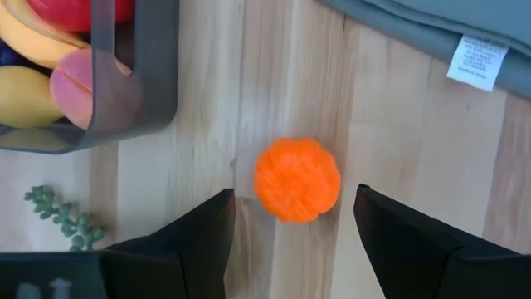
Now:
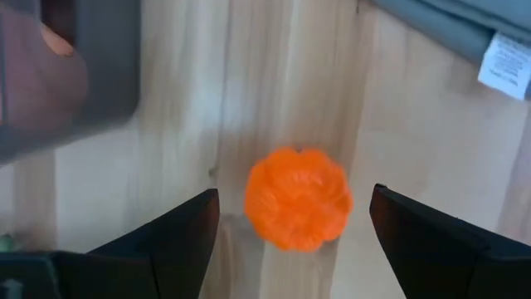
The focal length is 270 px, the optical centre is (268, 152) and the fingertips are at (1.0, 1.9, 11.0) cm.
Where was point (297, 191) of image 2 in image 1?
[292, 170]
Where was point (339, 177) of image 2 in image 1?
[327, 159]
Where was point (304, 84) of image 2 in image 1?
[302, 88]
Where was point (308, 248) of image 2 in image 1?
[303, 219]
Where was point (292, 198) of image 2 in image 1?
[288, 176]
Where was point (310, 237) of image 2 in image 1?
[305, 209]
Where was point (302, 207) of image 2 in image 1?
[296, 183]
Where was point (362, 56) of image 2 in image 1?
[351, 63]
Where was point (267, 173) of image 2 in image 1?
[269, 157]
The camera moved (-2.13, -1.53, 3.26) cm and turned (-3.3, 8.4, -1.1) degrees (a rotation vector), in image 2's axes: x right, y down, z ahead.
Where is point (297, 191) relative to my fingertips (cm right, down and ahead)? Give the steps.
Same point in image 1: (292, 170)
Lens distortion: small
Without the rotation = (292, 170) rotated by (3.3, -8.4, 1.1) degrees = (252, 154)
Disparity in x = 252 - 297 = -45 px
Pixels from centre = 252 - 268 = -16 px
Depth = (focal length * move right - pixels from centre * move ahead) / disparity = (270 * (-2.13) - (-16) * 3.26) / (-45) = (-575.1 - (-52.16)) / (-45) = -522.94 / (-45) = 11.6 cm
Right of the camera = (x - centre x) * depth / focal length = (297 - 268) * 11.6 / 270 = 1.2 cm
Down from the camera = (y - centre y) * depth / focal length = (191 - 152) * 11.6 / 270 = 1.7 cm
From the fingertips = (right, down, depth) - fingertips = (1.2, 1.7, 11.6) - (1.0, 1.9, 11.0) = (0.2, -0.2, 0.6) cm
Between the fingers? maybe
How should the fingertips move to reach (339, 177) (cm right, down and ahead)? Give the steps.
Same point in image 1: (327, 159)
Lens distortion: small
Without the rotation = (327, 159) rotated by (3.3, -8.4, 1.1) degrees = (287, 144)
Disparity in x = 287 - 339 = -52 px
Pixels from centre = 287 - 268 = 19 px
Depth = (focal length * move right - pixels from centre * move ahead) / disparity = (270 * (-2.13) - 19 * 3.26) / (-52) = (-575.1 - 61.94) / (-52) = -637.04 / (-52) = 12.3 cm
Right of the camera = (x - centre x) * depth / focal length = (339 - 268) * 12.3 / 270 = 3.2 cm
Down from the camera = (y - centre y) * depth / focal length = (177 - 152) * 12.3 / 270 = 1.1 cm
From the fingertips = (right, down, depth) - fingertips = (3.2, 1.1, 12.3) - (1.0, 1.9, 11.0) = (2.2, -0.8, 1.3) cm
Between the fingers? maybe
